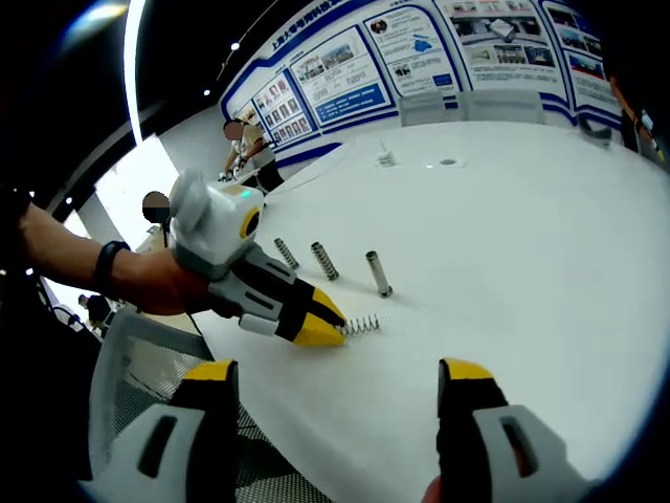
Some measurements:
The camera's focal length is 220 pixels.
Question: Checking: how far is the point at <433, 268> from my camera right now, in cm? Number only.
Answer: 24.0

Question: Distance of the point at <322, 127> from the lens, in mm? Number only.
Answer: 2598

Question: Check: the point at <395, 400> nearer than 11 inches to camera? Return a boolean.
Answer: True

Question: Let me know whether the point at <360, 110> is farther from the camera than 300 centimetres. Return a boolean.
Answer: False

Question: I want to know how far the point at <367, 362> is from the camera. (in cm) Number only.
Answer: 18.9

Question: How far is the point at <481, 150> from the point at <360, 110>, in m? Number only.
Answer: 2.194

